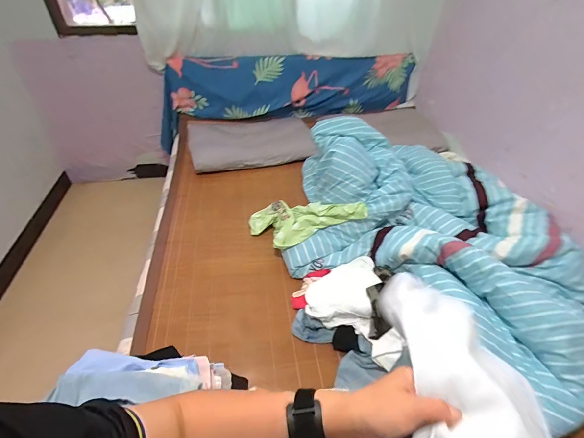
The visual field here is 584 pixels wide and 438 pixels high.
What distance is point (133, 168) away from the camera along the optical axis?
230.6cm

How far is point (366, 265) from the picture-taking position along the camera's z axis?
114.4 centimetres

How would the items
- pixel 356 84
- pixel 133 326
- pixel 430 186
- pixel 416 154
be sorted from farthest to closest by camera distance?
pixel 356 84 > pixel 416 154 > pixel 430 186 > pixel 133 326

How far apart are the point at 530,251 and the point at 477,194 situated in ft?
1.08

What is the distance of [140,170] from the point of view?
2303 mm

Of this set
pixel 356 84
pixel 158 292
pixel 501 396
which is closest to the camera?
pixel 501 396

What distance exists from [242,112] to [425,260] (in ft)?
4.75

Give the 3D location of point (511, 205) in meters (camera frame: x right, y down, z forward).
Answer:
(0.860, -0.055, 1.225)

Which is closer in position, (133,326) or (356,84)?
(133,326)

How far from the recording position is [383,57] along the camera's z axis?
187.7cm

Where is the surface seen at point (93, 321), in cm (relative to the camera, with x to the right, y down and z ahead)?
(-124.2, 64.2, 195.7)

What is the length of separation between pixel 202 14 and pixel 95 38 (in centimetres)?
57.7

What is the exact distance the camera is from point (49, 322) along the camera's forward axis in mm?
1926

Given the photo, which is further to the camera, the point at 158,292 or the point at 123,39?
the point at 123,39

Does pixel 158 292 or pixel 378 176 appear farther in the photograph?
pixel 378 176

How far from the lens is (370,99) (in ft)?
6.65

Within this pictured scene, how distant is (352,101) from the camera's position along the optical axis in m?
2.01

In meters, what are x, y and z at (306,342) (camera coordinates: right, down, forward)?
(0.047, 0.384, 0.977)

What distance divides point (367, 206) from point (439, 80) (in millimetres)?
1176

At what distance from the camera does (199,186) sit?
1553 mm

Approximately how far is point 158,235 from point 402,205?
3.191 feet

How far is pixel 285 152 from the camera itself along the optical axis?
69.69 inches

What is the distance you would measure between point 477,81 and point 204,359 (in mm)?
1870
